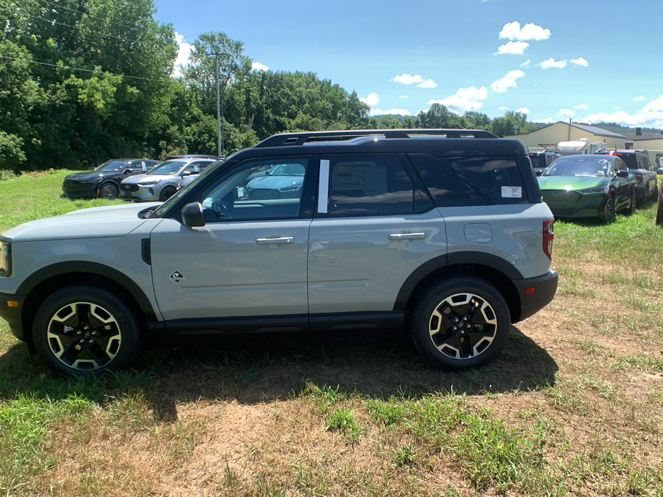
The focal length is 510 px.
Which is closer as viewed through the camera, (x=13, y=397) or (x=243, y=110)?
(x=13, y=397)

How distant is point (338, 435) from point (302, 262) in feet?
4.16

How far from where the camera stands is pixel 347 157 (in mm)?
3952

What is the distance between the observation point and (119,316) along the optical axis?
382cm

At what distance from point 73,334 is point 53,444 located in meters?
0.98

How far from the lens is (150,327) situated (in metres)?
3.86

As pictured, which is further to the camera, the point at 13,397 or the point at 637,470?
the point at 13,397

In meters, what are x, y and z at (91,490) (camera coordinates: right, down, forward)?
(-1.28, 1.29, 2.71)

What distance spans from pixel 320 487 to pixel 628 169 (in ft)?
45.9

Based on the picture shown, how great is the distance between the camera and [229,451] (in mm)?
3073

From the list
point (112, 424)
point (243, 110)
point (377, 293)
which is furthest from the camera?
point (243, 110)

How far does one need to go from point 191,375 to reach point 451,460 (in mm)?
2134

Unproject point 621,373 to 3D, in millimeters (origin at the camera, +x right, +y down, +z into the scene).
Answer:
(2319, 994, 4025)

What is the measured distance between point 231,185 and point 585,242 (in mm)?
7416

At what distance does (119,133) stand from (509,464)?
4751cm

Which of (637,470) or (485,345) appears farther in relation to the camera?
(485,345)

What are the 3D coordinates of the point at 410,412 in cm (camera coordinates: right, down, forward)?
(53, 111, 340)

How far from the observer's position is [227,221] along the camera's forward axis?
383cm

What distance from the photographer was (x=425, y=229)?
3.85 m

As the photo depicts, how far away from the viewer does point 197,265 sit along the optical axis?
148 inches

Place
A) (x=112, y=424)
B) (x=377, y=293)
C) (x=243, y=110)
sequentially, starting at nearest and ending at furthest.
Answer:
1. (x=112, y=424)
2. (x=377, y=293)
3. (x=243, y=110)

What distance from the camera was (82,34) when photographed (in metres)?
40.3

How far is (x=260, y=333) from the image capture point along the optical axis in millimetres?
3903
